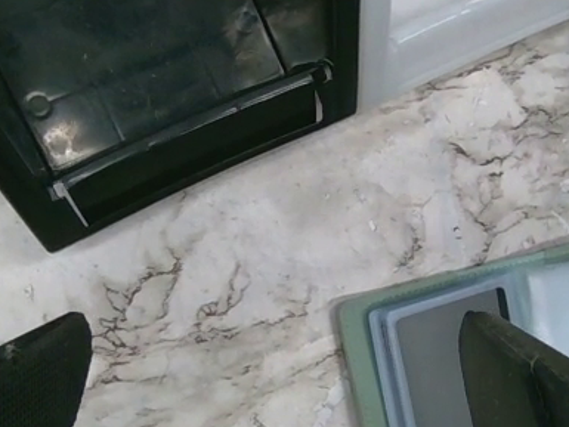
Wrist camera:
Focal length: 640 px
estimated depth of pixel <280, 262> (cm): 26.4
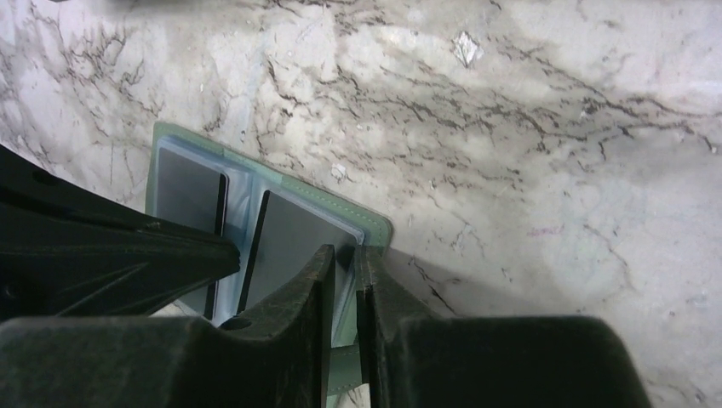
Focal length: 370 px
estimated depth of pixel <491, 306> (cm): 13.1
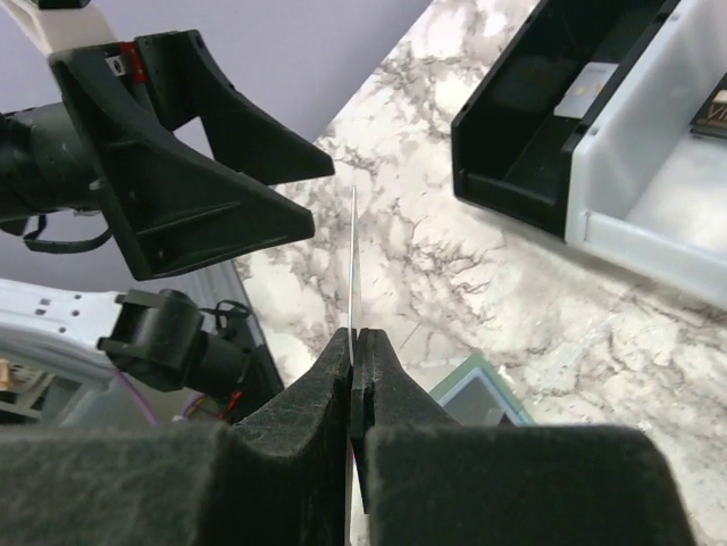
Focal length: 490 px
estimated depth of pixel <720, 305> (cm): 25.5
